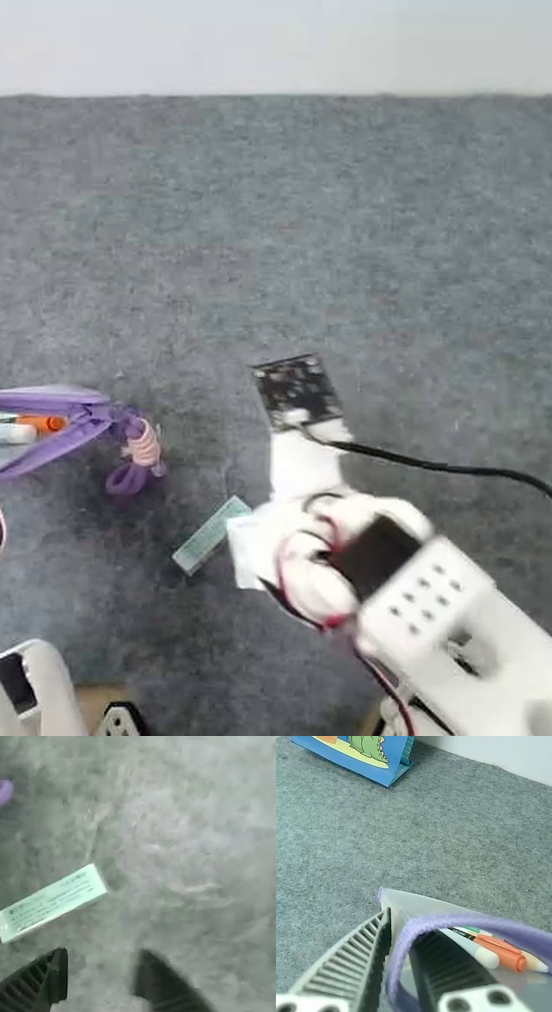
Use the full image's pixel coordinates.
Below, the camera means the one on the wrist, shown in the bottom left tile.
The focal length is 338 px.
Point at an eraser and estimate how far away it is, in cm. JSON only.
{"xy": [47, 911], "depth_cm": 17.7}
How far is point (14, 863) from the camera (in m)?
0.185
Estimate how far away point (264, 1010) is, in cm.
16.0
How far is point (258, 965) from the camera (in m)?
0.161
